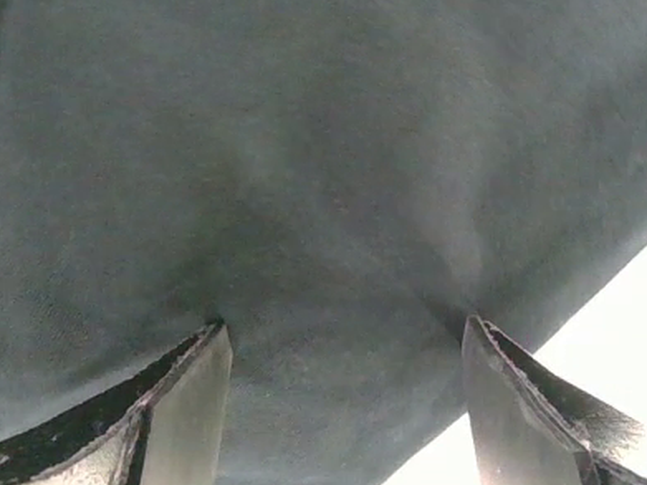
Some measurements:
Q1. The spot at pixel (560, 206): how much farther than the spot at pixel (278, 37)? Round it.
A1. 2 centimetres.

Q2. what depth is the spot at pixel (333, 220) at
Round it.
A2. 13 centimetres.

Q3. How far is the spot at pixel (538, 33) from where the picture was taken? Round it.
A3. 12 centimetres.

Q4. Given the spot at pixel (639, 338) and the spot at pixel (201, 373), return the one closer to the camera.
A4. The spot at pixel (201, 373).

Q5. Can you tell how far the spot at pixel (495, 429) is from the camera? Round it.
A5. 11 centimetres.

